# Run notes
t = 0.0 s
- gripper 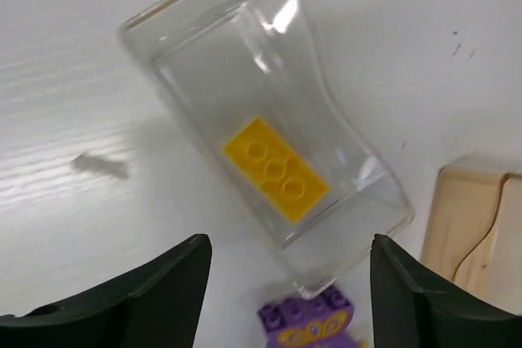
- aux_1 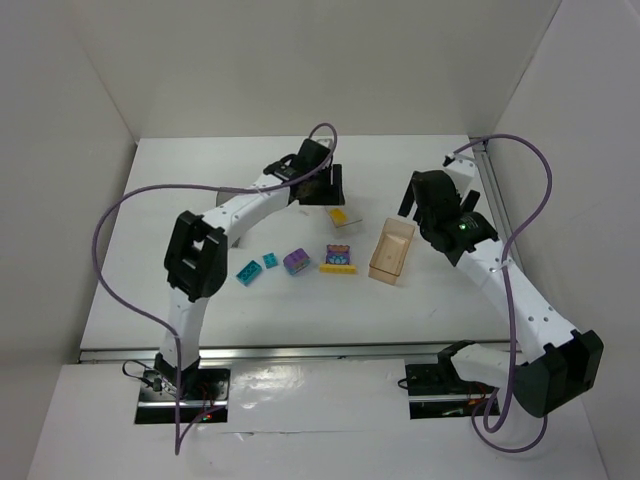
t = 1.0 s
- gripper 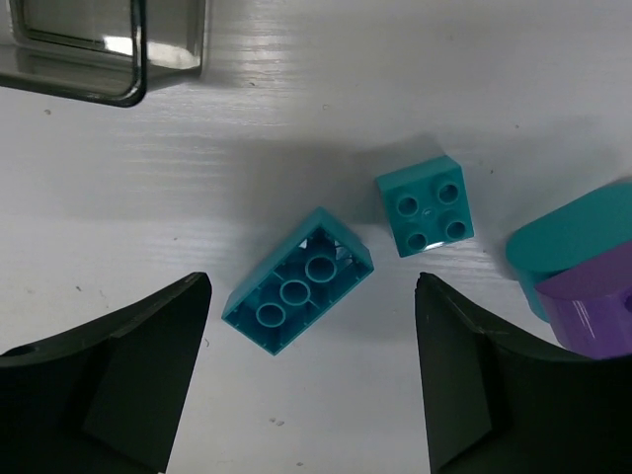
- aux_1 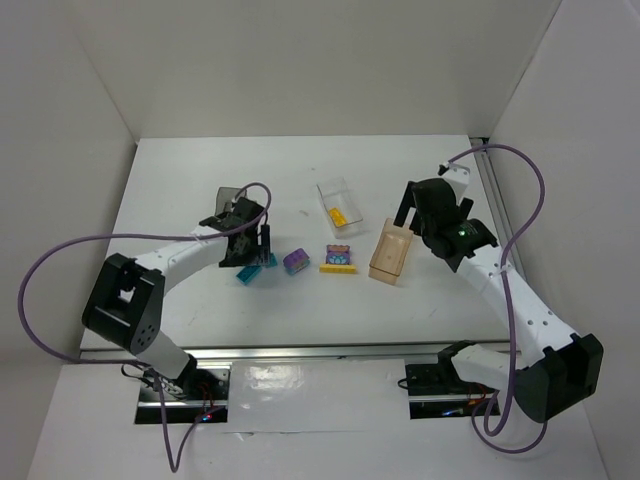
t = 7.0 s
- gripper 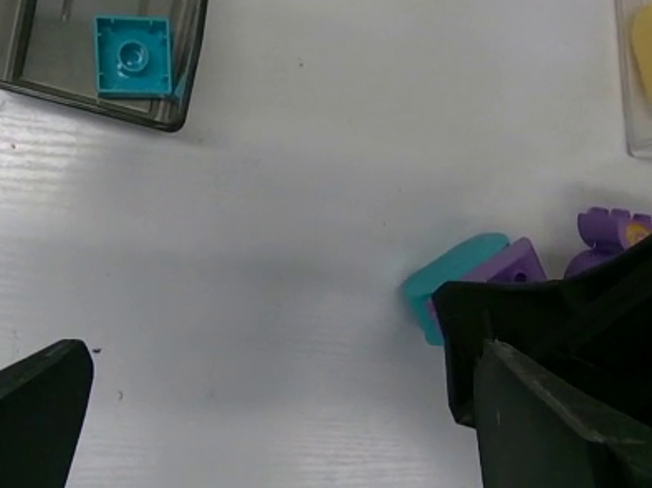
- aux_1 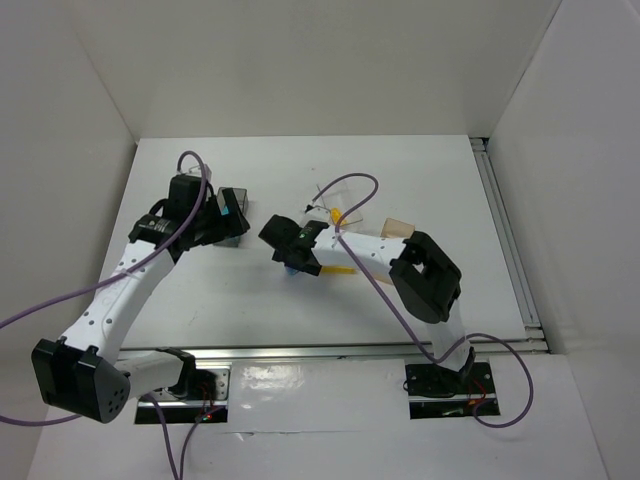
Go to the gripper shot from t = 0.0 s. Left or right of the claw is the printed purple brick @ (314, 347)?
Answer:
right
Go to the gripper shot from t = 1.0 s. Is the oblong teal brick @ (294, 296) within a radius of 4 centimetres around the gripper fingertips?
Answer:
Yes
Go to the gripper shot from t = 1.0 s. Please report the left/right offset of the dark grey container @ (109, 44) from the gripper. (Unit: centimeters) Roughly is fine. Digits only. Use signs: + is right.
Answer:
-7
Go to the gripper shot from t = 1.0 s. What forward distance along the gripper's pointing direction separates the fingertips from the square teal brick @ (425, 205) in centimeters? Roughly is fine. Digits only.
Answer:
3
